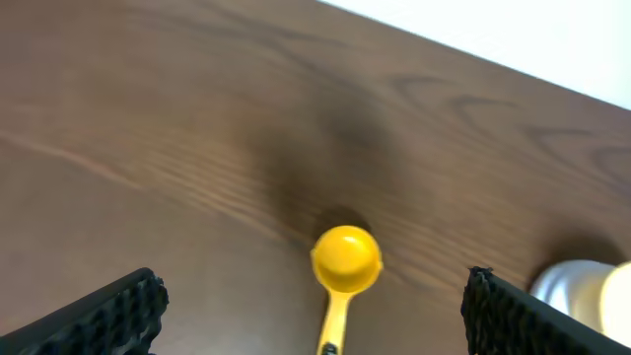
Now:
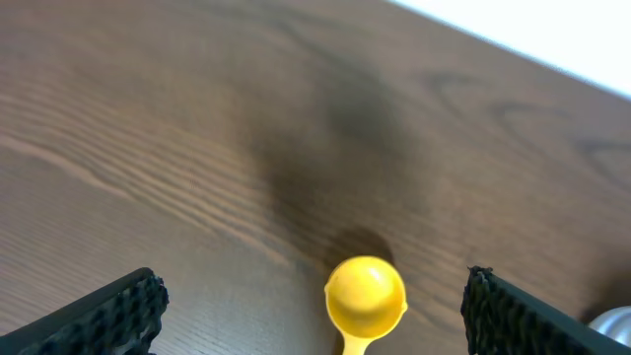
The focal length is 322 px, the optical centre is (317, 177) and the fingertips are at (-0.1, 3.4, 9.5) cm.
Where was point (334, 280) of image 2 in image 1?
[320, 249]
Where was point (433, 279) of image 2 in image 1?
[405, 246]
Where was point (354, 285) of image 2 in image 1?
[337, 252]
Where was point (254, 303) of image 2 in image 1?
[253, 271]
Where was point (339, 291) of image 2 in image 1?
[324, 257]
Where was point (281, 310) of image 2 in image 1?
[276, 275]
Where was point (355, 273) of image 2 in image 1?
[337, 241]
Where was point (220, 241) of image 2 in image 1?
[221, 221]
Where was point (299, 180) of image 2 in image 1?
[289, 170]
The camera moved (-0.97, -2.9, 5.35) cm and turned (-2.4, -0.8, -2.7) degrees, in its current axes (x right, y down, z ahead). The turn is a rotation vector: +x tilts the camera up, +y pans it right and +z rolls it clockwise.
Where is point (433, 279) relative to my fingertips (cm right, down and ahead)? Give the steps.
In image 1: (405, 246)
Lens distortion: small
Corrected for the turn = (405, 246) rotated by (2.4, 0.8, 2.7) degrees = (406, 236)
Shift in y = 236 - 279 = -43 px
Pixels from centre = 236 - 177 = 59 px
Depth = (focal length * move down - pixels from centre * move ahead) / shift = (322 * (-2.9) - 59 * 5.35) / (-43) = (-933.8 - 315.65) / (-43) = -1249.45 / (-43) = 29.1 cm
Right of the camera = (x - centre x) * depth / focal length = (433 - 317) * 29.1 / 322 = 10.5 cm
Down from the camera = (y - centre y) * depth / focal length = (279 - 177) * 29.1 / 322 = 9.2 cm
Offset = (right, down, depth) - fingertips = (10.5, 9.2, 29.1) - (-0.1, 3.4, 9.5) = (10.6, 5.8, 19.6) cm
Between the fingers? no
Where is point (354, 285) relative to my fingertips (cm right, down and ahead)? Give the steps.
In image 1: (337, 252)
Lens distortion: small
Corrected for the turn = (337, 252) rotated by (2.4, 0.8, 2.7) degrees = (338, 239)
Shift in y = 239 - 285 = -46 px
Pixels from centre = 239 - 177 = 62 px
Depth = (focal length * move down - pixels from centre * move ahead) / shift = (322 * (-2.9) - 62 * 5.35) / (-46) = (-933.8 - 331.7) / (-46) = -1265.5 / (-46) = 27.5 cm
Right of the camera = (x - centre x) * depth / focal length = (354 - 317) * 27.5 / 322 = 3.2 cm
Down from the camera = (y - centre y) * depth / focal length = (285 - 177) * 27.5 / 322 = 9.2 cm
Offset = (right, down, depth) - fingertips = (3.2, 9.2, 27.5) - (-0.1, 3.4, 9.5) = (3.3, 5.8, 18.0) cm
Between the fingers? no
